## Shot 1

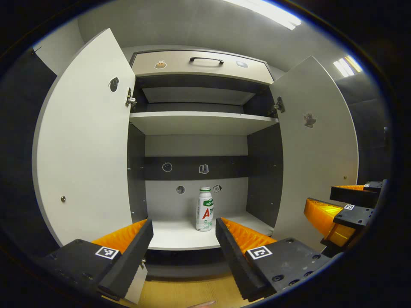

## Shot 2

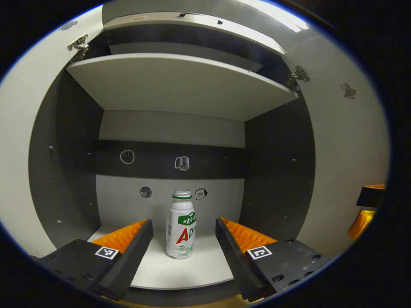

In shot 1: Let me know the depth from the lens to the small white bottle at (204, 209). Somewhere near 442mm.
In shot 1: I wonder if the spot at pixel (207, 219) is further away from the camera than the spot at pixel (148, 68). Yes.
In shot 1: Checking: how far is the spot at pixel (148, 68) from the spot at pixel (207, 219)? It comes to 623mm.
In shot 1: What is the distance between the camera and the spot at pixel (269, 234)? 377mm, roughly.
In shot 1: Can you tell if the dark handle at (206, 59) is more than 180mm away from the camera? Yes.
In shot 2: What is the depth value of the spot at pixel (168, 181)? Close to 379mm.
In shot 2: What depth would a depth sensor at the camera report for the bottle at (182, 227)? The camera is 229mm from the bottle at (182, 227).
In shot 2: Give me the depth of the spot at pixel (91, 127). About 256mm.
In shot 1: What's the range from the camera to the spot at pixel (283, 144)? That's 392mm.
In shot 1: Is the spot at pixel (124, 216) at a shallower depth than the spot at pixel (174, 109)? Yes.
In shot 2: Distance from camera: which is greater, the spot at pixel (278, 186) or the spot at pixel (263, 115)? The more distant is the spot at pixel (263, 115).
